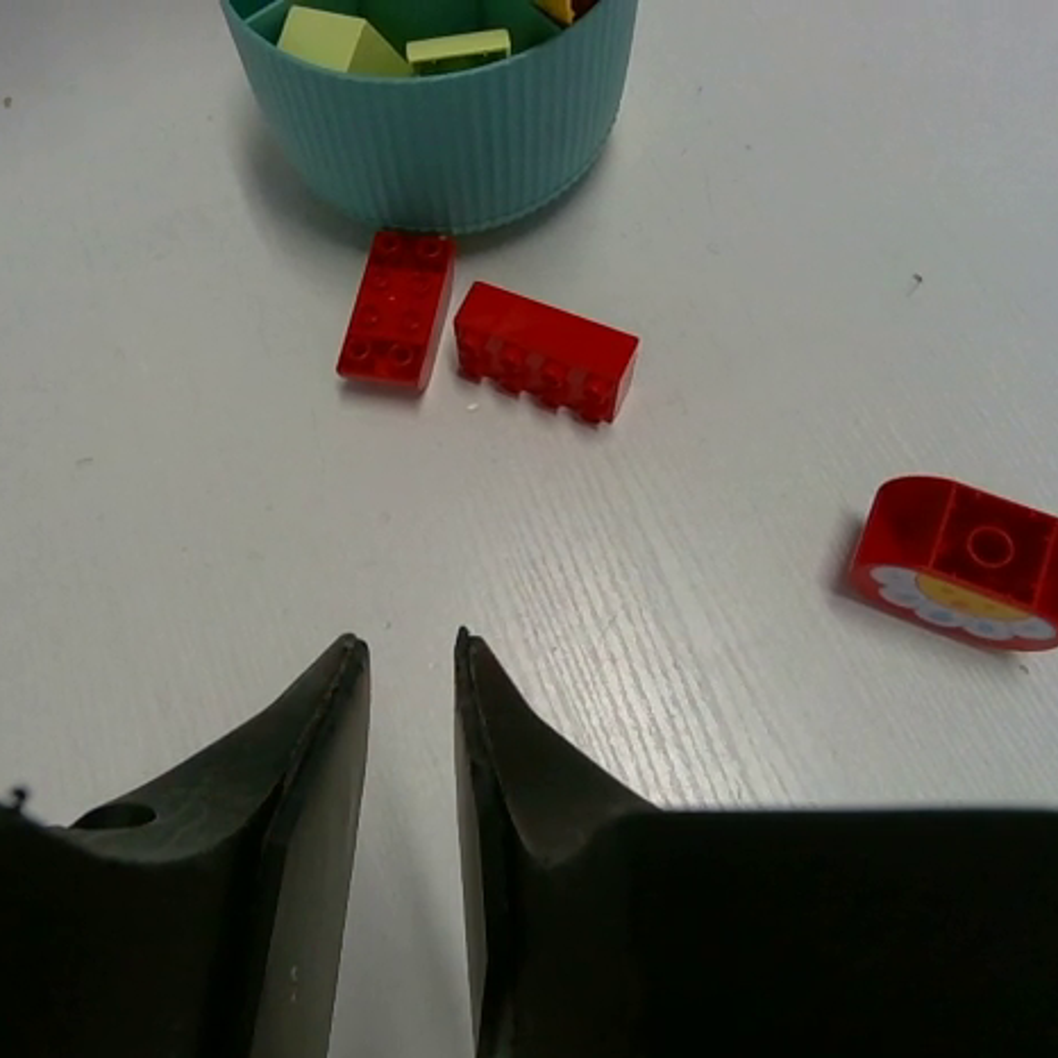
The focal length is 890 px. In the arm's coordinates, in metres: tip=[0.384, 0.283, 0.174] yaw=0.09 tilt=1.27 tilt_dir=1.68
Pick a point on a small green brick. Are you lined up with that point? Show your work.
Small green brick: at (459, 51)
Where the gripper would land, going straight down: (457, 784)
Error right in the image ≈ 0.005 m
Error up in the image ≈ 0.206 m
Image right, in the arm's axes = (cos(yaw), sin(yaw)) = (cos(0.09), sin(0.09)) = (0.996, 0.090)
Image up, in the arm's axes = (-sin(yaw), cos(yaw)) = (-0.090, 0.996)
Move = error right · image right + error up · image up = 0.005 · (0.996, 0.090) + 0.206 · (-0.090, 0.996) = (-0.014, 0.206) m
Goal = tip + move = (0.384, 0.283) + (-0.014, 0.206) = (0.370, 0.489) m
Length of the move = √((-0.014)² + 0.206²) = 0.206 m
Lined up (within 0.02 m)? 0.206 ≥ 0.02, so no
